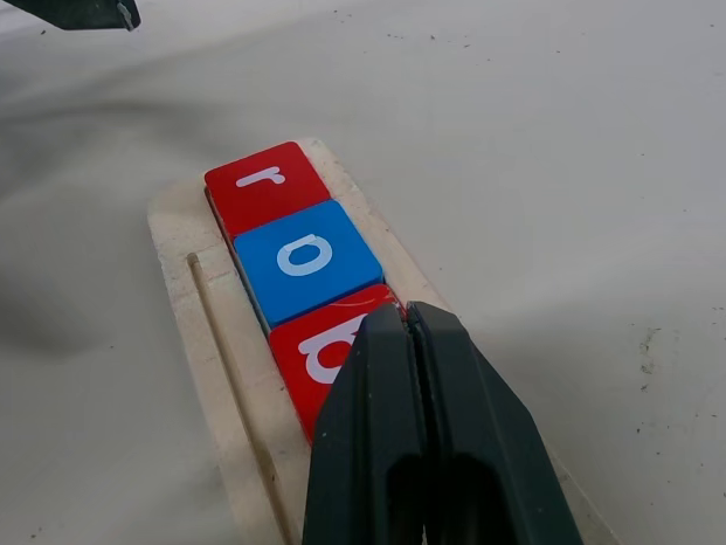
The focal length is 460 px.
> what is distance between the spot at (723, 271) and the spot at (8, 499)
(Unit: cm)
about 17.7 cm
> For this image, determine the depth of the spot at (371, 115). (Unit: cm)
about 16.9 cm
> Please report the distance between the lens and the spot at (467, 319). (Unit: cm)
about 11.6 cm
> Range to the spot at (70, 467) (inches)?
about 3.9 in
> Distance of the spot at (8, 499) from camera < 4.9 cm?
nope
